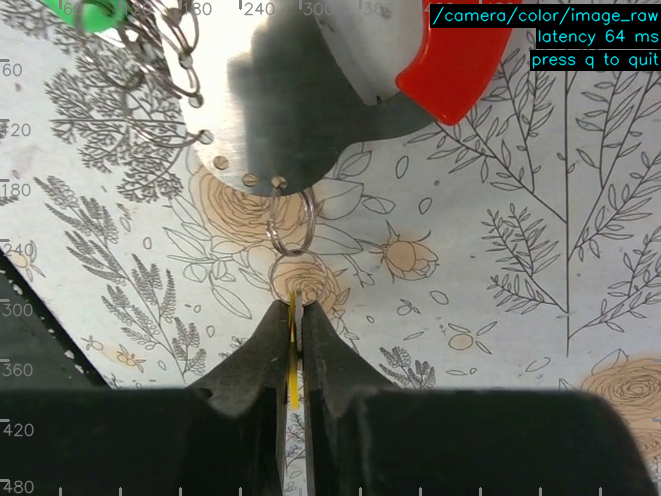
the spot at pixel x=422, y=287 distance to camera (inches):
6.4
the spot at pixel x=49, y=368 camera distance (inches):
8.0
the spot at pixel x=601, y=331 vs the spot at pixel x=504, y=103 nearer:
spot at pixel x=504, y=103
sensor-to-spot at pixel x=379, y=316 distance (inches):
6.8
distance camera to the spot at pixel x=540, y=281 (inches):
6.3
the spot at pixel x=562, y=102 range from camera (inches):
4.8
